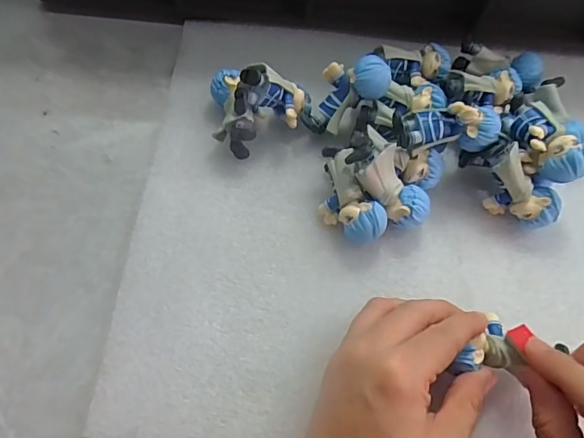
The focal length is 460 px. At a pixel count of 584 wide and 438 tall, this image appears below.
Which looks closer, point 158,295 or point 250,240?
point 158,295

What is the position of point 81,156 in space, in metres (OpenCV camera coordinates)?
(-0.144, -0.043, 0.307)

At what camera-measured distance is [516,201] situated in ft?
0.970

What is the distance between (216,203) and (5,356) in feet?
0.476

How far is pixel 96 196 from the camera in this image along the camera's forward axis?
29.3 cm

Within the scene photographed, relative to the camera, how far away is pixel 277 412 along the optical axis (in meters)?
0.240

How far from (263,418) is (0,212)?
0.202 m

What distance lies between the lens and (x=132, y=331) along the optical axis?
242 millimetres

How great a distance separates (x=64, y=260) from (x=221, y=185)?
10.6 centimetres

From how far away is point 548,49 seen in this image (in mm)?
400

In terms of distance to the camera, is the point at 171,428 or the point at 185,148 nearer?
the point at 171,428

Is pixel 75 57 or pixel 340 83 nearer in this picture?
pixel 340 83

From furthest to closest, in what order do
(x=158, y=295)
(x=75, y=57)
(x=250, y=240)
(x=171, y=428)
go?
(x=75, y=57) > (x=250, y=240) > (x=158, y=295) > (x=171, y=428)

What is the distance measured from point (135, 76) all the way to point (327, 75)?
0.150 meters

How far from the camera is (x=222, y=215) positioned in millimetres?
289

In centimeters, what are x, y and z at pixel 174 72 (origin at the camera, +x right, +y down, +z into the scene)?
(-9.0, -11.2, 34.6)

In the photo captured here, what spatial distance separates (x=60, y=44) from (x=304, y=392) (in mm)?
322

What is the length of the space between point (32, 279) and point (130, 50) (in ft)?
0.648

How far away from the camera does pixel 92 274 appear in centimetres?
26.7

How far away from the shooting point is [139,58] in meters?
0.355

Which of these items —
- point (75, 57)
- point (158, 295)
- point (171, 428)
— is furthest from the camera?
point (75, 57)

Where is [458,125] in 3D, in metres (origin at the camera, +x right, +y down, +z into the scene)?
(0.101, -0.057, 0.287)

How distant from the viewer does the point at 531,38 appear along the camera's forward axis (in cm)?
40.1
